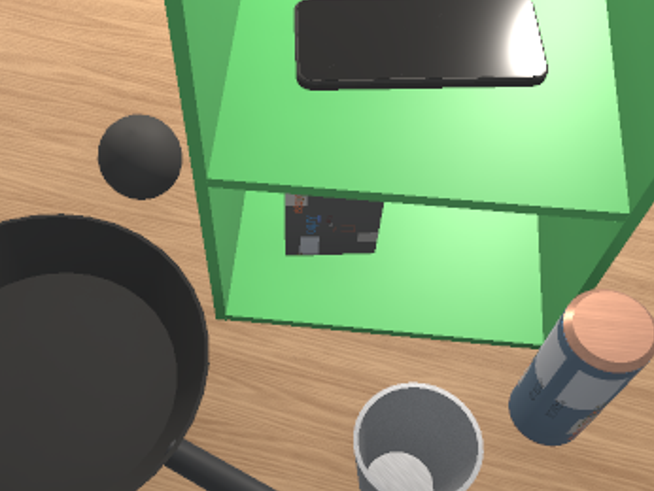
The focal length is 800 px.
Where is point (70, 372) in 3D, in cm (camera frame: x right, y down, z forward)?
(-18.6, 9.2, 56.7)

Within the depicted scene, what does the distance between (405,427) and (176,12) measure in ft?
0.976

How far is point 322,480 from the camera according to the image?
21.16 inches

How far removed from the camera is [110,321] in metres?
0.591

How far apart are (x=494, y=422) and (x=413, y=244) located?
0.152 metres

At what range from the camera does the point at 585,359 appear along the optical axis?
45.3cm

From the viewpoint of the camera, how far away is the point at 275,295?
0.605 meters

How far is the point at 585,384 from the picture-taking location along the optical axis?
469 mm

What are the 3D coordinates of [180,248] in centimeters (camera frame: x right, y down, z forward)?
(-11.6, 0.2, 63.4)

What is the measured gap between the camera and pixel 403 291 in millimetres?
612

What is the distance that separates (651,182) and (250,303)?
0.291 m

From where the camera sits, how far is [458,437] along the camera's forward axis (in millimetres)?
489

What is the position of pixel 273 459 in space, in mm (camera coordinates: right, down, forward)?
(-37, 148, 544)

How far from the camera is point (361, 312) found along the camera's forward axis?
1.972ft

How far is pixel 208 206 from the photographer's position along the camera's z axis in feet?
1.569
